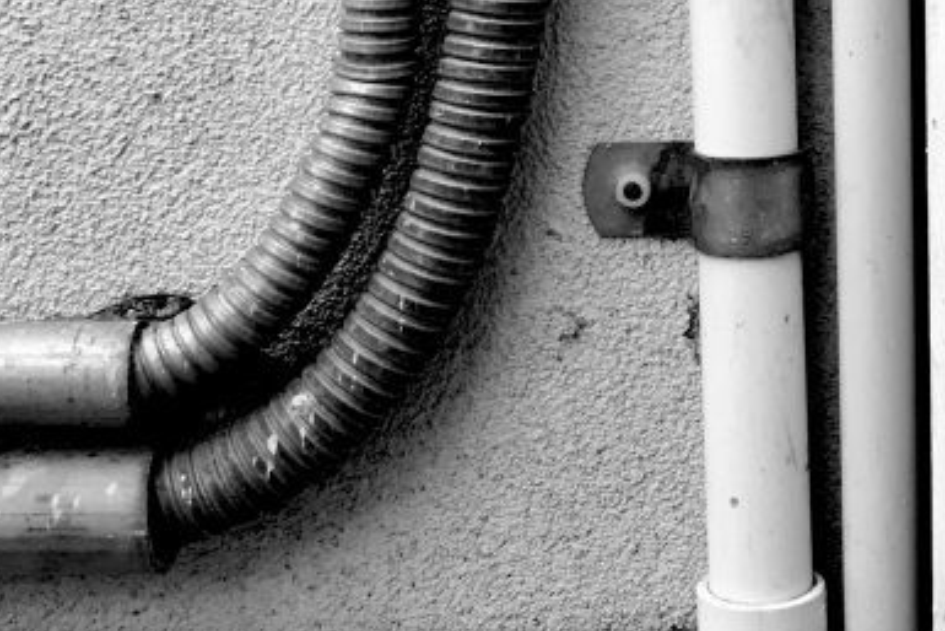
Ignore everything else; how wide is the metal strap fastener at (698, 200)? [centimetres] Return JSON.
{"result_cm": 2.2}
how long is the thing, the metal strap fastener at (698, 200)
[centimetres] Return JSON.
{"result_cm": 5.5}
